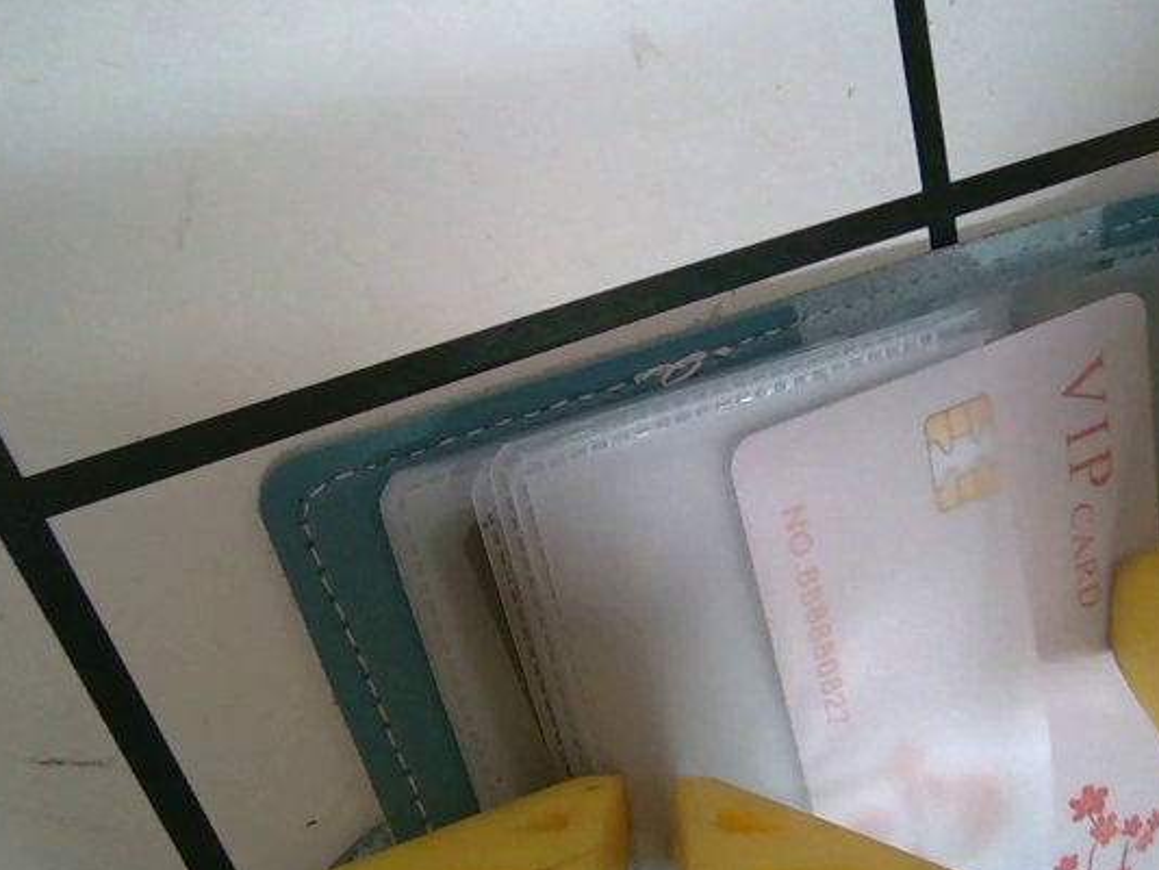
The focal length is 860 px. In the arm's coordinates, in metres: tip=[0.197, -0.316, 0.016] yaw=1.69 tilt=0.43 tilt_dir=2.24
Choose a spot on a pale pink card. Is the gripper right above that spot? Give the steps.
Pale pink card: pixel (962, 610)
Going straight down, the gripper lands at: (642, 816)
Gap right in the picture ≈ 0.039 m
Gap up in the picture ≈ 0.020 m
Picture right, in the arm's axes = (cos(yaw), sin(yaw)) = (cos(1.69), sin(1.69)) = (-0.119, 0.993)
Picture up, in the arm's axes = (-sin(yaw), cos(yaw)) = (-0.993, -0.119)
Move = gap right · picture right + gap up · picture up = 0.039 · (-0.119, 0.993) + 0.020 · (-0.993, -0.119) = (-0.025, 0.036) m
Goal = tip + move = (0.197, -0.316) + (-0.025, 0.036) = (0.172, -0.280) m
Length of the move = √((-0.025)² + 0.036²) = 0.044 m
Lined up (within 0.02 m)? 0.044 ≥ 0.02, so no
